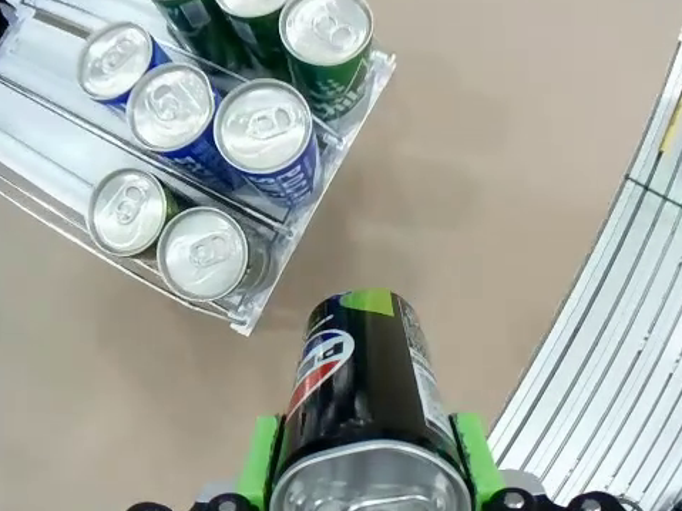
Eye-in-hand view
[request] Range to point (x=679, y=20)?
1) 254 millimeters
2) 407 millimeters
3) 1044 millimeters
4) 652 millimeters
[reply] 2
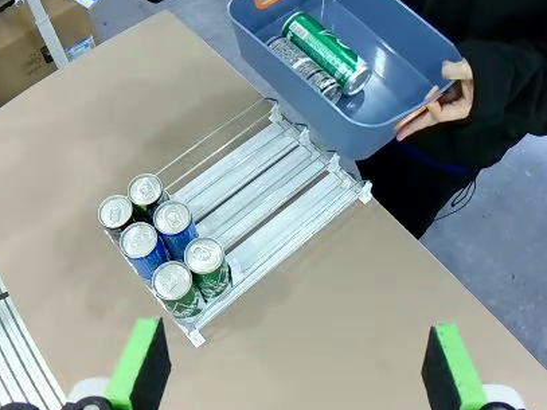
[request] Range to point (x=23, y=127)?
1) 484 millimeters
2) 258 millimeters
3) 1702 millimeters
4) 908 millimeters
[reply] 4
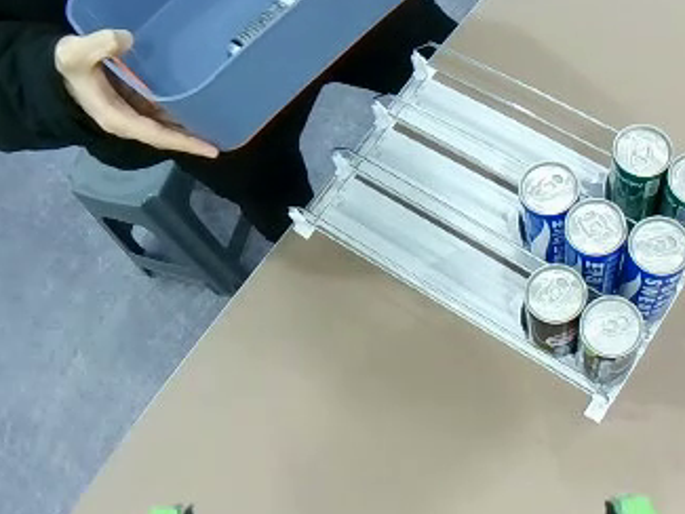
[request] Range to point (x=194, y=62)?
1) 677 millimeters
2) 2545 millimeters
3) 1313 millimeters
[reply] 1
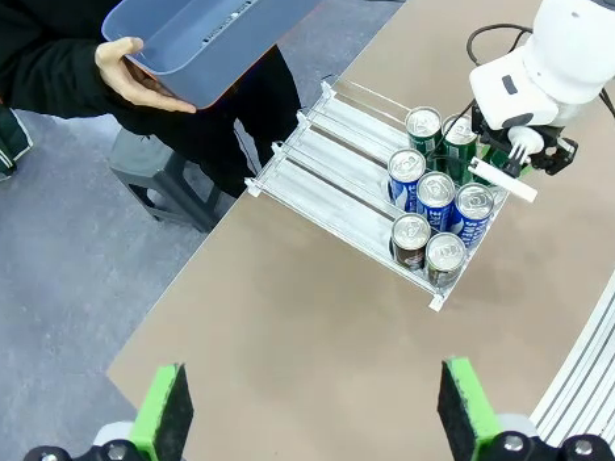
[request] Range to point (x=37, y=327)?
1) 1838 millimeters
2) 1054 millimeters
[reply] 1
